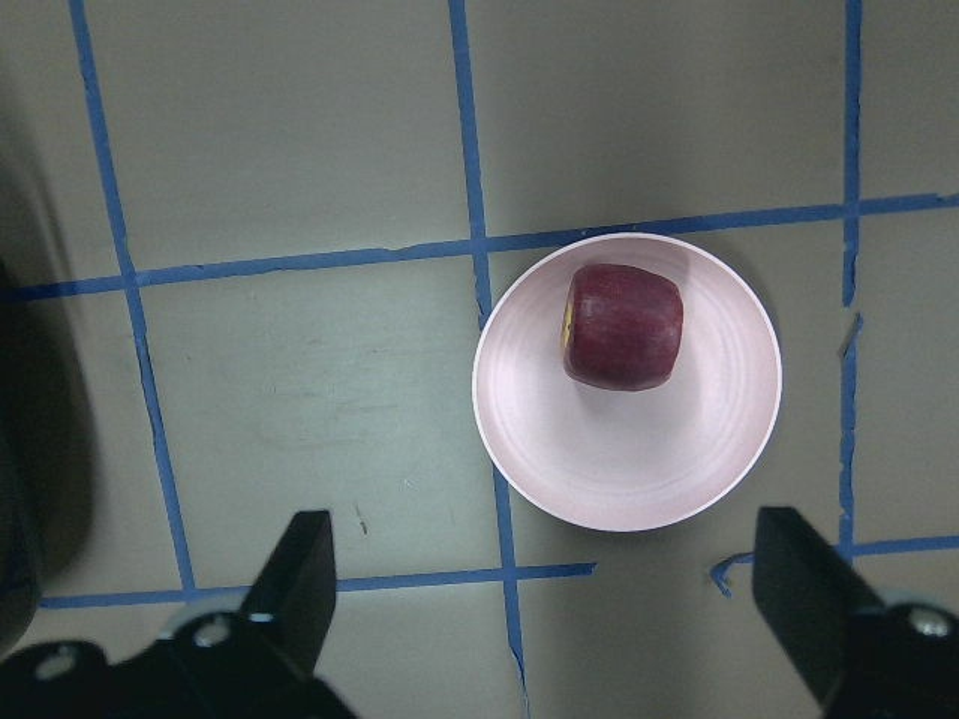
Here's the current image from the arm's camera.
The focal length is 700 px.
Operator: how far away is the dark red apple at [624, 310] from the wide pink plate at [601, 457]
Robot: 131 millimeters
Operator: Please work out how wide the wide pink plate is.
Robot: 196 millimeters
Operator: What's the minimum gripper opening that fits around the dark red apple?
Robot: 66 millimeters
